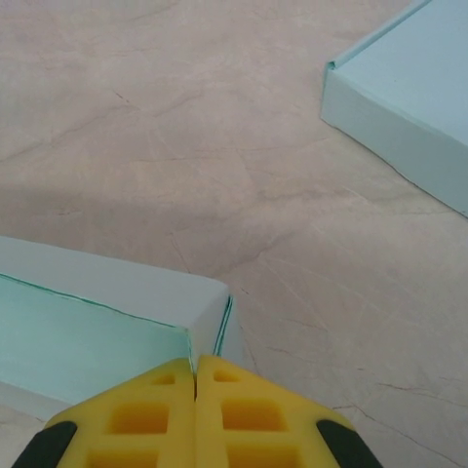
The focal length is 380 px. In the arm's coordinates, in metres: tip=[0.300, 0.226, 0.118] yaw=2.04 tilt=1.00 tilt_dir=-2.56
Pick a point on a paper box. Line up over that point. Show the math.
Paper box: pixel (417, 92)
Where the gripper would land: (233, 420)
Error right in the picture ≈ 0.116 m
Error up in the picture ≈ 0.156 m
Picture right, in the arm's axes = (cos(yaw), sin(yaw)) = (cos(2.04), sin(2.04)) = (-0.452, 0.892)
Picture up, in the arm's axes = (-sin(yaw), cos(yaw)) = (-0.892, -0.452)
Move = error right × picture right + error up × picture up = 0.116 × (-0.452, 0.892) + 0.156 × (-0.892, -0.452) = (-0.192, 0.033) m
Target = tip + move = (0.300, 0.226) + (-0.192, 0.033) = (0.108, 0.259) m
Distance to move = √((-0.192)² + 0.033²) = 0.195 m
Lined up before the move (within 0.02 m)? 0.195 ≥ 0.02, so no
